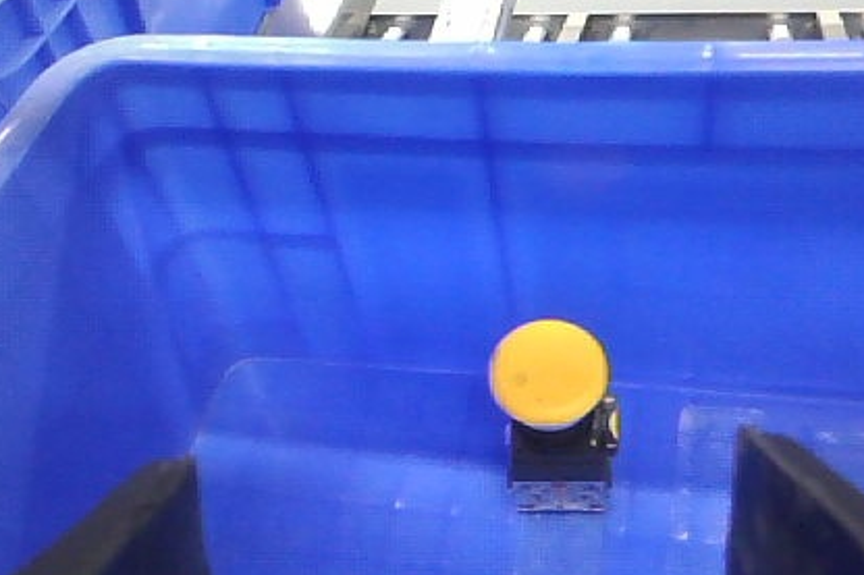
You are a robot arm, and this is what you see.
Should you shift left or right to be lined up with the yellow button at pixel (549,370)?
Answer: Easy: right.
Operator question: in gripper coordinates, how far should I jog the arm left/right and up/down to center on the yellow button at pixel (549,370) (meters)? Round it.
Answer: It's 0.03 meters right and 0.08 meters down.
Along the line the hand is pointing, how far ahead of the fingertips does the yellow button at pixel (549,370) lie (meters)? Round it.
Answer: 0.19 meters forward.
